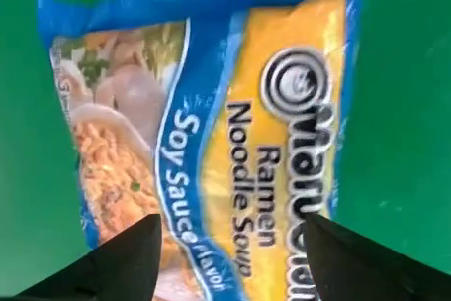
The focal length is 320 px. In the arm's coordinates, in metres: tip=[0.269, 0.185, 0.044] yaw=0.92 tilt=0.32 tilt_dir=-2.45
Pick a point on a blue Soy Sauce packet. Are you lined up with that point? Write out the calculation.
Blue Soy Sauce packet: pixel (212, 159)
Spot straight below the gripper: (249, 214)
Offset right in the picture ≈ -0.014 m
Offset up in the picture ≈ 0.020 m
Picture right, in the arm's axes = (cos(yaw), sin(yaw)) = (cos(0.92), sin(0.92)) = (0.606, 0.796)
Picture up, in the arm's axes = (-sin(yaw), cos(yaw)) = (-0.796, 0.606)
Move = offset right · picture right + offset up · picture up = -0.014 · (0.606, 0.796) + 0.020 · (-0.796, 0.606) = (-0.024, 0.001) m
Target = tip + move = (0.269, 0.185) + (-0.024, 0.001) = (0.245, 0.186) m
Length of the move = √((-0.024)² + 0.001²) = 0.024 m
Lined up (within 0.02 m)? 0.024 ≥ 0.02, so no
